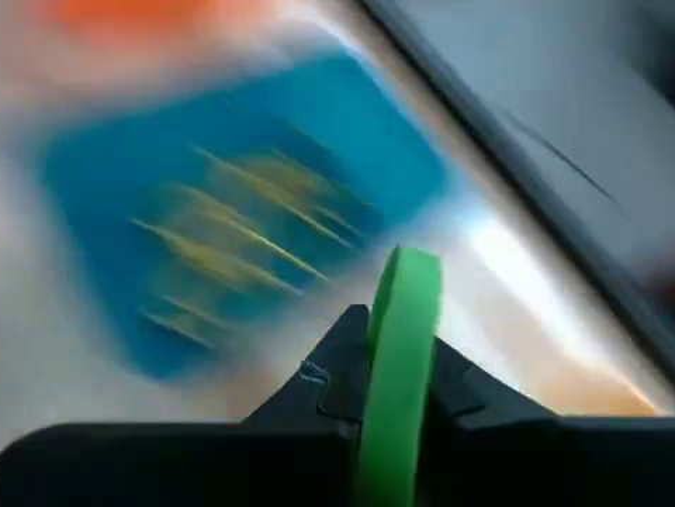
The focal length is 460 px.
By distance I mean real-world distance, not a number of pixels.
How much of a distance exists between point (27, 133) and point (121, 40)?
94 millimetres

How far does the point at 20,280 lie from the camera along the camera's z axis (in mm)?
224

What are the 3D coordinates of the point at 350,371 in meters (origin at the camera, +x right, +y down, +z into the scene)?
(0.002, 0.018, 0.072)

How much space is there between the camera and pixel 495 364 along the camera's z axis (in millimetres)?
279

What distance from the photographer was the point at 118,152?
0.223m

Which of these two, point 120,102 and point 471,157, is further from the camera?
point 471,157

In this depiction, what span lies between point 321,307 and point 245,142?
0.360 ft

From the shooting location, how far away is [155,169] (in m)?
0.248

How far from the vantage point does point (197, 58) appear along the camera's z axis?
1.044ft

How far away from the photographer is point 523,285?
0.311 meters

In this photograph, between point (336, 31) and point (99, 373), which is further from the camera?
point (336, 31)

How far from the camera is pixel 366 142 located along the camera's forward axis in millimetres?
288

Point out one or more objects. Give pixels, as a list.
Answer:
- green rubber band (398, 369)

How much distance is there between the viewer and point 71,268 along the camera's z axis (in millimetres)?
234

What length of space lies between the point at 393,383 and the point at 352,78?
0.793 ft

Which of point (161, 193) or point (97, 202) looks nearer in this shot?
point (97, 202)

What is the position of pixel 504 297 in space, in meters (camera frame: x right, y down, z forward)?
(0.110, 0.029, 0.302)

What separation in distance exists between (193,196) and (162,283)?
0.055 m
